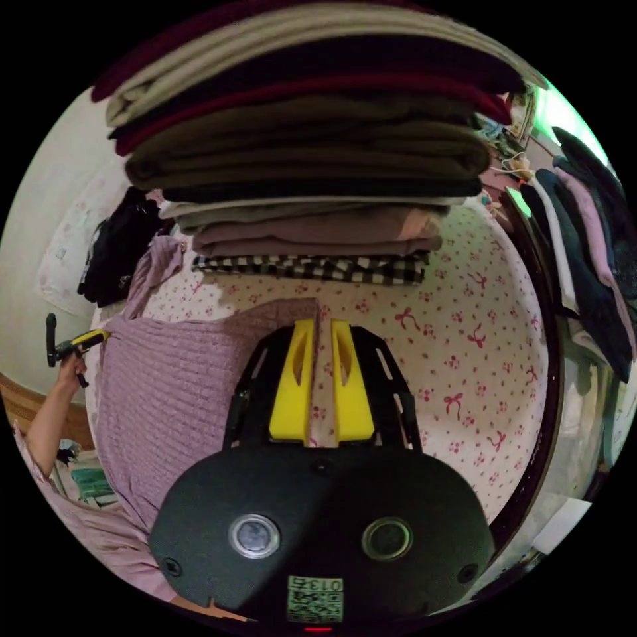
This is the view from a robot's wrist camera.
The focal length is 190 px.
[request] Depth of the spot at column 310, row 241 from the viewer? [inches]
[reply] About 7.6 inches from the camera.
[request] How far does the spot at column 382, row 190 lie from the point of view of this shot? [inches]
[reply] About 5.3 inches from the camera.
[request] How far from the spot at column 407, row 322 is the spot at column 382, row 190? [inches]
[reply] I'd say 5.7 inches.
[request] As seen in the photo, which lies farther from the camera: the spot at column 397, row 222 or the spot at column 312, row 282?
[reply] The more distant is the spot at column 312, row 282.
